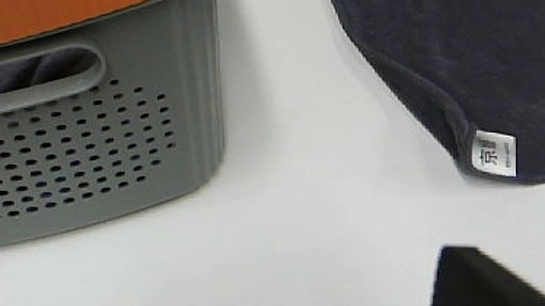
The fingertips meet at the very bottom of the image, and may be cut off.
Distance from the fingertips to the grey perforated basket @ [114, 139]: 25.9 cm.
To be in line with the tag, the fingertips should slide 17.1 cm right.
Along the tool axis, the tag sits beyond the tool tip by 28.7 cm.
